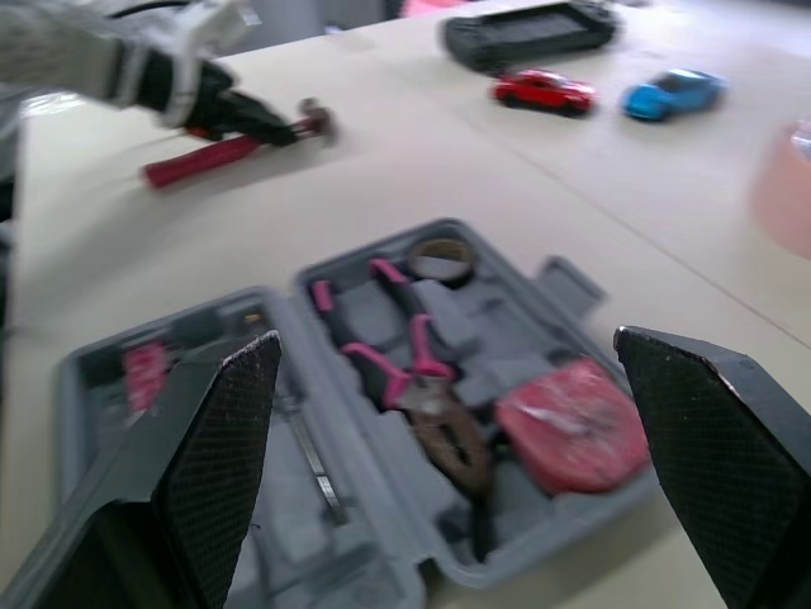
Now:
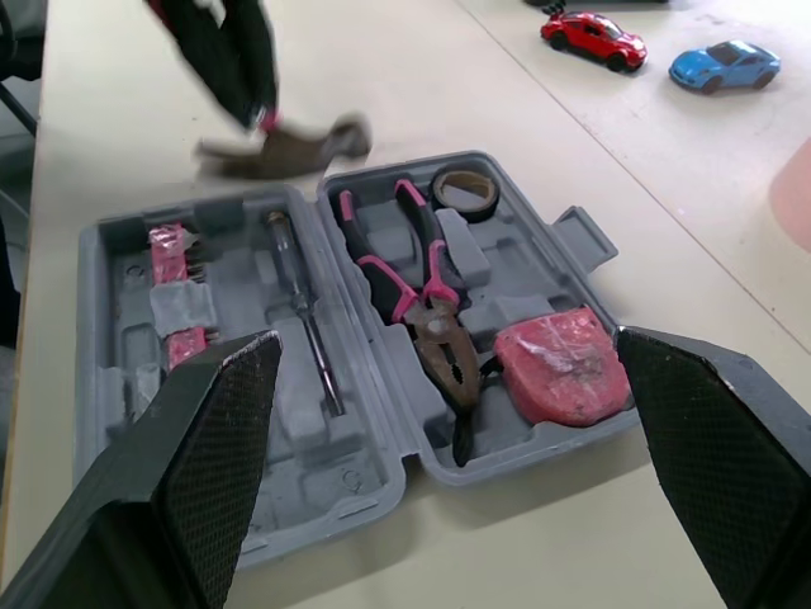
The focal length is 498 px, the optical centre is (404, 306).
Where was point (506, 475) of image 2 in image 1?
[534, 563]
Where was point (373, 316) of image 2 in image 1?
[364, 407]
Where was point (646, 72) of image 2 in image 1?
[599, 113]
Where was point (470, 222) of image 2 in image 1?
[451, 289]
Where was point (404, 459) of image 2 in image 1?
[420, 567]
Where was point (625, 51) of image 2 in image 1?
[575, 97]
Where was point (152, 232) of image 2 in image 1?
[128, 357]
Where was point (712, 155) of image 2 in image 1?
[680, 178]
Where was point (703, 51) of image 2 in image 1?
[648, 84]
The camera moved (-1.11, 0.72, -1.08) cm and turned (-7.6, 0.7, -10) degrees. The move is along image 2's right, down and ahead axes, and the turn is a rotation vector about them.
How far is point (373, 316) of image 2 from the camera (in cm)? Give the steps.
In image 1: (364, 407)
Lens distortion: small
Without the rotation = (364, 407) rotated by (7.6, -0.7, 10) degrees = (348, 331)
Parallax in x = 348 - 373 = -25 px
Pixels from centre = 348 - 404 = -56 px
Depth = (focal length * move right - pixels from centre * move ahead) / parallax = (498 * (-1.11) - (-56) * (-1.08)) / (-25) = (-552.78 - 60.48) / (-25) = -613.26 / (-25) = 24.5 cm
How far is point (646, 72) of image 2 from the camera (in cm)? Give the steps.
In image 1: (599, 113)
Lens distortion: small
Without the rotation = (599, 113) rotated by (7.6, -0.7, 10) degrees = (641, 74)
Parallax in x = 641 - 646 = -5 px, too small to triangulate
Depth ≈ 46.2 cm
